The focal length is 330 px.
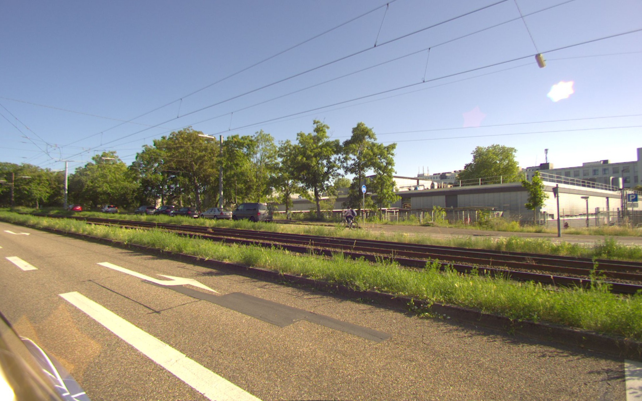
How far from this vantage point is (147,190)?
6470 cm

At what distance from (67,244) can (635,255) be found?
62.5 feet

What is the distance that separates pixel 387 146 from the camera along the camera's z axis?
32786 mm

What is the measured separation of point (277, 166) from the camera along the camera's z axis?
45.1 m

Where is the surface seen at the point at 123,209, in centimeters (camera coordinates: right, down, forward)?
(-4306, 215, 7450)

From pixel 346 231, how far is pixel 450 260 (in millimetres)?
6617

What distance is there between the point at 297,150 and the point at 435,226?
15386 millimetres

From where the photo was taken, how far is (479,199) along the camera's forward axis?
148ft

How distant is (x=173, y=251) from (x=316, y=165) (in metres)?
23.6

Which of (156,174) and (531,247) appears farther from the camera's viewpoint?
(156,174)

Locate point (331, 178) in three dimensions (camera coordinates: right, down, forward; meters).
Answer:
(1.64, -2.06, 34.60)

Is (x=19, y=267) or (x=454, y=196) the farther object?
(x=454, y=196)

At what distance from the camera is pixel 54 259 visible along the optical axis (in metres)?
9.31

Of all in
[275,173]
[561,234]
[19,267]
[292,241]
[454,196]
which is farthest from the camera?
[454,196]

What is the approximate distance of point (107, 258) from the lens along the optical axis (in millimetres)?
9598

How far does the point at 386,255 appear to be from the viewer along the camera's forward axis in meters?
10.2

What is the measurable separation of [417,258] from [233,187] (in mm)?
47046

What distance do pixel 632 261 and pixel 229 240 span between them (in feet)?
43.7

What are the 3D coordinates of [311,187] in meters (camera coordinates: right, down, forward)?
(-0.45, -1.21, 34.12)

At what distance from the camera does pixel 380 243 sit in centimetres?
1379

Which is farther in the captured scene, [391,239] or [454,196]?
[454,196]

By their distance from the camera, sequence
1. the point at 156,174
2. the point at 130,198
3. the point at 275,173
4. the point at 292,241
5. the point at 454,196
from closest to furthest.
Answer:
1. the point at 292,241
2. the point at 275,173
3. the point at 454,196
4. the point at 156,174
5. the point at 130,198

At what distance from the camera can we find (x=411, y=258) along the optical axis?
32.2ft
